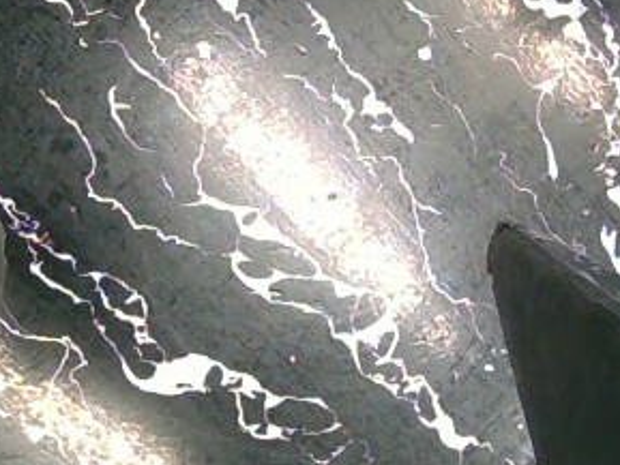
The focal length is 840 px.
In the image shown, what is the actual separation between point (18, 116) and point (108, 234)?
0.053m

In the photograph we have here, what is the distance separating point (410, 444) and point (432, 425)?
0.47 inches

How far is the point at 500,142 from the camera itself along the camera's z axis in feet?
1.152

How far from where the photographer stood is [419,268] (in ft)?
1.135

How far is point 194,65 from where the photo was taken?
307mm

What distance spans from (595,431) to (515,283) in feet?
0.117

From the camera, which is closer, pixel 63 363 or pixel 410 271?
pixel 63 363

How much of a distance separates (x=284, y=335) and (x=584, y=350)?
0.731 ft

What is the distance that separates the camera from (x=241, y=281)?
32.3 centimetres

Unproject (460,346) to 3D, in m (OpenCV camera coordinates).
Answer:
(0.061, 0.046, 0.356)

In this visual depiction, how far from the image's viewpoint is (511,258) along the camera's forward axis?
144 mm

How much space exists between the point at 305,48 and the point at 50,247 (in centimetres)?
12.2

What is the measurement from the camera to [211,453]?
327mm

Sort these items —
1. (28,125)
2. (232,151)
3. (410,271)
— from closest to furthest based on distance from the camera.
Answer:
1. (28,125)
2. (232,151)
3. (410,271)

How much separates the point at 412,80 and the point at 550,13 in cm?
7.0

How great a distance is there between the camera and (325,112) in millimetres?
326

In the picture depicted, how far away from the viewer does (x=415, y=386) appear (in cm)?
35.1

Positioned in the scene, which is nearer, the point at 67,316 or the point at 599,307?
the point at 599,307

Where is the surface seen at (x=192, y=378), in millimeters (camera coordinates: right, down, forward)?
(-45, 54, 321)

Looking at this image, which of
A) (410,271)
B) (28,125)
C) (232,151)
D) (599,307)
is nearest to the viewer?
(599,307)

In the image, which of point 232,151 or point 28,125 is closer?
point 28,125

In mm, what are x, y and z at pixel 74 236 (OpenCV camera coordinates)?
(-86, 1, 301)

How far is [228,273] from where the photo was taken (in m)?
0.321
